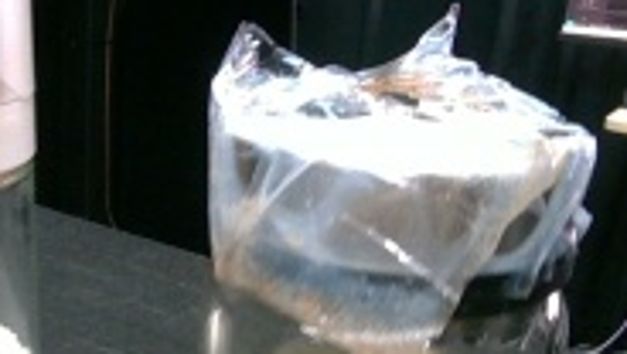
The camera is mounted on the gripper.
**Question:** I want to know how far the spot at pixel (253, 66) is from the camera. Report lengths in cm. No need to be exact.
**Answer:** It's 11 cm away.

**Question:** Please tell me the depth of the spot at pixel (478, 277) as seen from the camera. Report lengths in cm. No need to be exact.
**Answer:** It's about 9 cm away.

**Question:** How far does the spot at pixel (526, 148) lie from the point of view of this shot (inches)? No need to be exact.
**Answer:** 4 in, roughly.

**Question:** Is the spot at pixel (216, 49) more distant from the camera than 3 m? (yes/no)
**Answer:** no

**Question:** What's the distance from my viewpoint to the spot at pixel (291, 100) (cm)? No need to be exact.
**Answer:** I'd say 10 cm.

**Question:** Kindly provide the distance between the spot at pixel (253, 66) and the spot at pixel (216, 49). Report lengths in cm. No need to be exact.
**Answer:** Roughly 132 cm.

